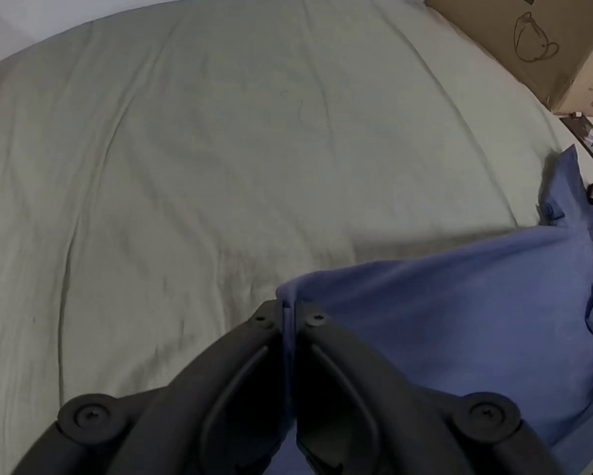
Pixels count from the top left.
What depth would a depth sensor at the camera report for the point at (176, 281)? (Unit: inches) 8.7 in.
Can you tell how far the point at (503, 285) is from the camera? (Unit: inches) 9.1 in.
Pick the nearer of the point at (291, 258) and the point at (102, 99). The point at (291, 258).
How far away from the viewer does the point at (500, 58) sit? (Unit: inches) 20.6 in.
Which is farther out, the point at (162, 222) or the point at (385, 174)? The point at (385, 174).
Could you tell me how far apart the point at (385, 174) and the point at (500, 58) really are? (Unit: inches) 25.9 in.
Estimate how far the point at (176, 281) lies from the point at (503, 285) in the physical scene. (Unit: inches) 12.0 in.
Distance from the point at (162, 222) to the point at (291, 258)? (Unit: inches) 4.9 in.
